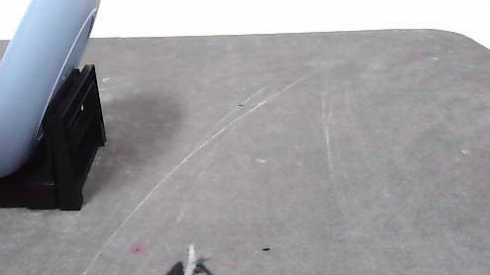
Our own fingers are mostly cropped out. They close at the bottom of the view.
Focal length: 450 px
Prompt: distance camera the blue plate located at [39, 75]
Measure in mm.
Response: Looks like 281 millimetres.

Prompt: Please state the horizontal and vertical adjustment that aligns the gripper's axis with the blue plate located at [39, 75]. Measure in mm.
Response: Shift it 94 millimetres to the left and 36 millimetres up.

